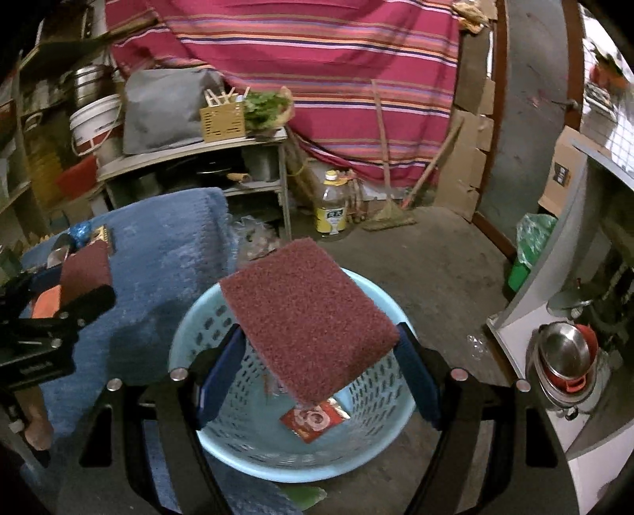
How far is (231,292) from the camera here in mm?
122

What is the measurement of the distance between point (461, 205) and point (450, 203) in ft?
0.283

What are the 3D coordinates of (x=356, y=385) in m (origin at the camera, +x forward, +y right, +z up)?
(0.349, 0.060, -0.199)

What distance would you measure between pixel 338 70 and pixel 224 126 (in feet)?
2.154

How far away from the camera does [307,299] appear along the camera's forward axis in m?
0.117

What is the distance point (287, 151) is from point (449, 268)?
0.921 m

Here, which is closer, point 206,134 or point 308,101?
point 206,134

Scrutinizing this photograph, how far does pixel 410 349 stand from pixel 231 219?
0.505 metres

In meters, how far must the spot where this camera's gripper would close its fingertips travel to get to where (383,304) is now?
0.157

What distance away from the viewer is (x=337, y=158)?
1215 millimetres

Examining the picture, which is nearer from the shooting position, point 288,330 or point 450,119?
point 288,330

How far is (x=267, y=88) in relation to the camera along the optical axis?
91.6cm

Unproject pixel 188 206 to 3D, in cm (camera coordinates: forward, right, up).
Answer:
(43.9, -26.2, 10.9)

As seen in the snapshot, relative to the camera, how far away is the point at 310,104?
102.6 cm

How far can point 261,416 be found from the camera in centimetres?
33.4

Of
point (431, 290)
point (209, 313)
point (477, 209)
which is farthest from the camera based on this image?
point (477, 209)

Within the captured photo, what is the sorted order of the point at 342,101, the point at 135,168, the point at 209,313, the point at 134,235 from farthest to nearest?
the point at 342,101
the point at 135,168
the point at 134,235
the point at 209,313

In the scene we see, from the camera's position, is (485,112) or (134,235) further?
(485,112)

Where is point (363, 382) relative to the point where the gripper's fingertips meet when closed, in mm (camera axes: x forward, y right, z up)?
(193, 66, -144)

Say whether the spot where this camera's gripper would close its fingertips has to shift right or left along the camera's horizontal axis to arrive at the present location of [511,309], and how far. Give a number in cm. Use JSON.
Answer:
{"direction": "right", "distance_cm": 58.1}

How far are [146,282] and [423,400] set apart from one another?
13.52 inches

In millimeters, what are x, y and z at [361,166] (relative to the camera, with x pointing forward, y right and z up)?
(1261, 242, 514)

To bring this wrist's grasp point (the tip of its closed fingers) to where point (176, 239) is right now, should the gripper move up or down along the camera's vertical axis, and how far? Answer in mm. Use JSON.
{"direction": "up", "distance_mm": 69}

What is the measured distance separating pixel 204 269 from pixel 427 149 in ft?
4.604

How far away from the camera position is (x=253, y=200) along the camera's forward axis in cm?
106.3

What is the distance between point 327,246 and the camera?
1.164m

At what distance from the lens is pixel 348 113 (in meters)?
1.084
